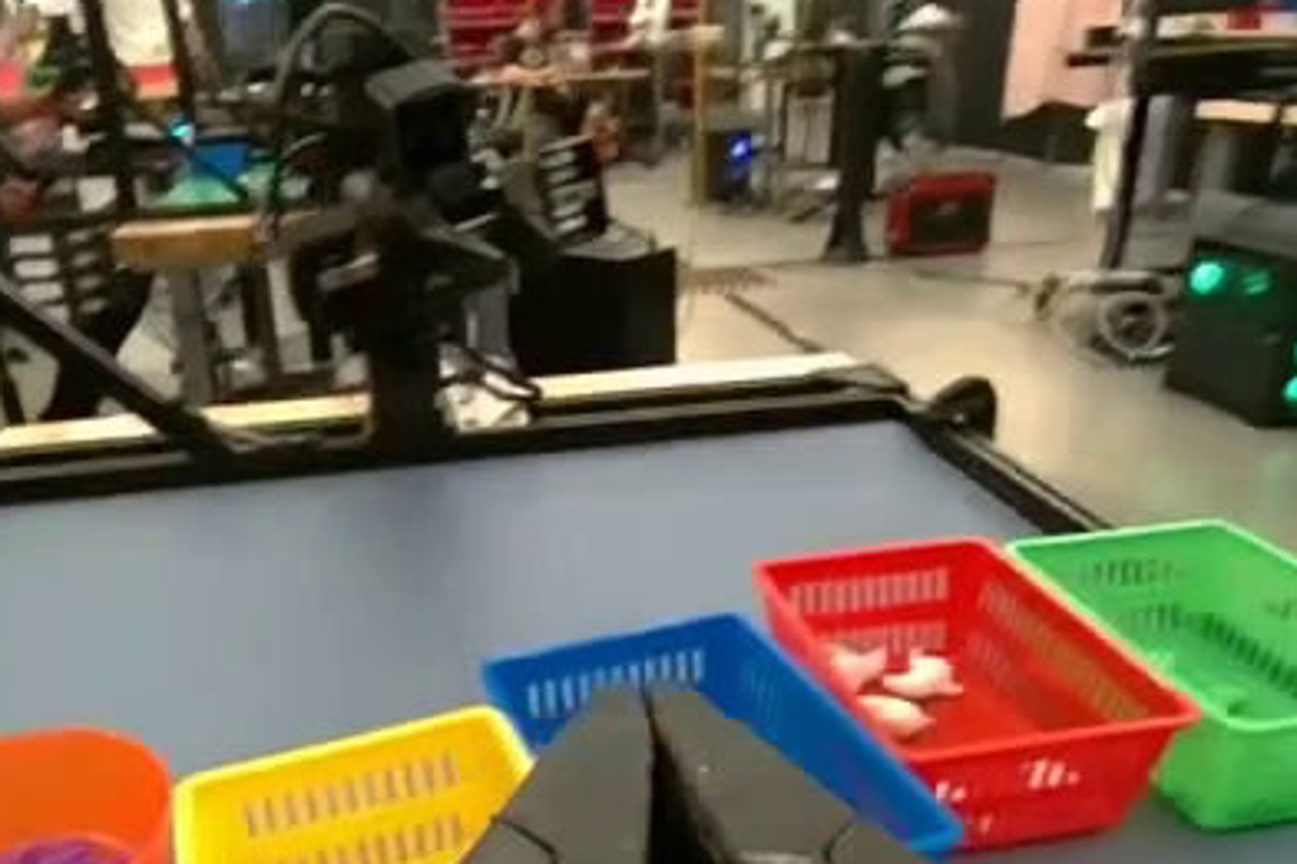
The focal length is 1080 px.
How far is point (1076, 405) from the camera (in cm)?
303.7
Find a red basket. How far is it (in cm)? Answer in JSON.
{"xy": [1037, 756], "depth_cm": 35.5}
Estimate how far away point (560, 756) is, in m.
0.087
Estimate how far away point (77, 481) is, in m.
0.773
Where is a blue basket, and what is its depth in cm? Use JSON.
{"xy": [706, 653], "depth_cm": 43.6}
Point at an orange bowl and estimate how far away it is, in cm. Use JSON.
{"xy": [21, 789], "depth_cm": 40.8}
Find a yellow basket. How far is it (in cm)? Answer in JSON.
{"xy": [322, 832], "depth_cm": 37.0}
